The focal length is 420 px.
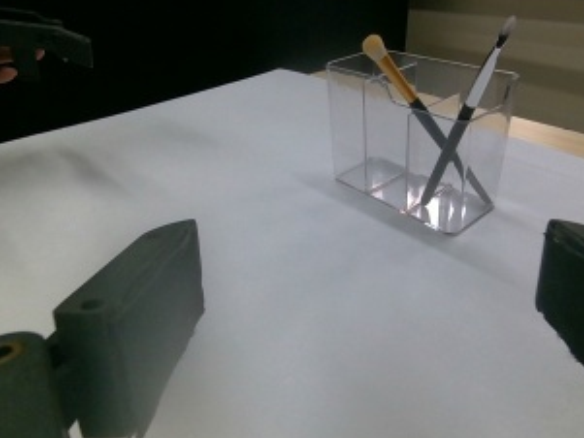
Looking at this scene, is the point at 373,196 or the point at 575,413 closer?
the point at 575,413

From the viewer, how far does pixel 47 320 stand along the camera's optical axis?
268 mm

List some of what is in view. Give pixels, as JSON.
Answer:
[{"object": "clear plastic organiser", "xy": [421, 144]}]

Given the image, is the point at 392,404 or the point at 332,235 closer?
the point at 392,404

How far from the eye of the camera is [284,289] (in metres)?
0.262

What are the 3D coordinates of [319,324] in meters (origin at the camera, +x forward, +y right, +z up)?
(0.236, 0.016, -0.059)

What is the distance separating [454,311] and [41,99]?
92.4cm

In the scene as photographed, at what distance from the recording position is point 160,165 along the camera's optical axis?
432 mm

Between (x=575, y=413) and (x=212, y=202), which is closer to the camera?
(x=575, y=413)

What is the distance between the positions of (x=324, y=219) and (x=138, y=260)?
248mm

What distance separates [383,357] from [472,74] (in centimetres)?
20.0

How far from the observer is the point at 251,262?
0.949 ft

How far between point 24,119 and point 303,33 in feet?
2.372

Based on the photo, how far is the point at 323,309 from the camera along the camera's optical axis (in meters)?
0.244

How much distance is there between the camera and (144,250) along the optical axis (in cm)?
8.3

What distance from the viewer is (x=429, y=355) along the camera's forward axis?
0.680 feet

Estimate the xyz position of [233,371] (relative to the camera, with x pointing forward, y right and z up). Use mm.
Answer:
(218, -29, -77)

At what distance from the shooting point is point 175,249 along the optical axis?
85 millimetres
